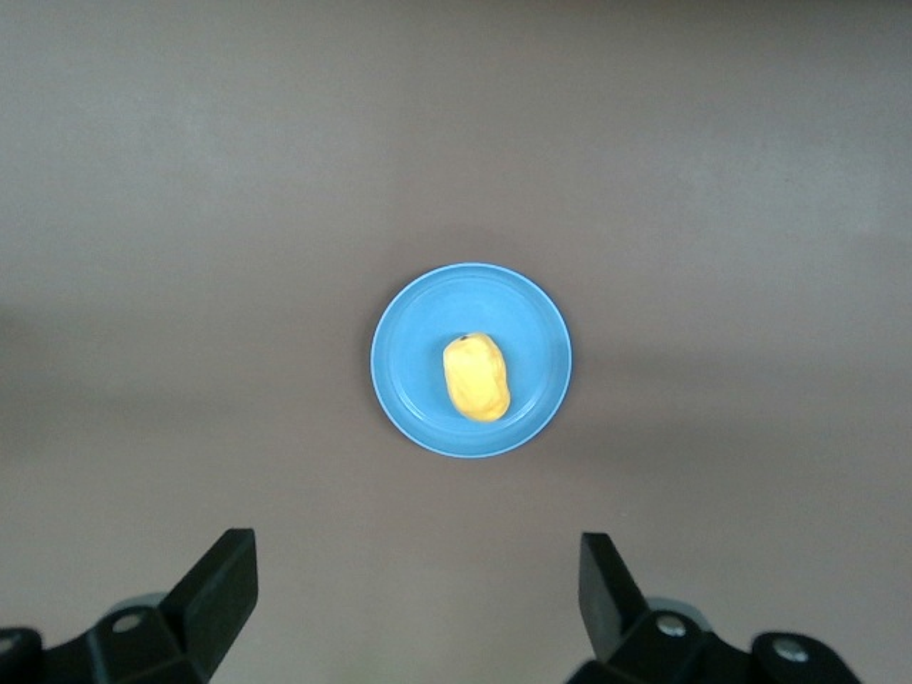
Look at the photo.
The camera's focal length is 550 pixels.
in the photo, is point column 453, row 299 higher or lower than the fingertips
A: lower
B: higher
B
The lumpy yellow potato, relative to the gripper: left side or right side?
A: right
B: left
A
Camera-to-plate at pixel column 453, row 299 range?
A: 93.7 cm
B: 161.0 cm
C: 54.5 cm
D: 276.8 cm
C
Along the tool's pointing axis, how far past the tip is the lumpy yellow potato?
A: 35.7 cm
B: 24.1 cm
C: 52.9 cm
A
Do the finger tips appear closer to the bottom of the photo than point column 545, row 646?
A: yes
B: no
B
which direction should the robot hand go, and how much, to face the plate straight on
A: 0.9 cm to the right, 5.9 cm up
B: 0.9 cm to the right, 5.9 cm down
A
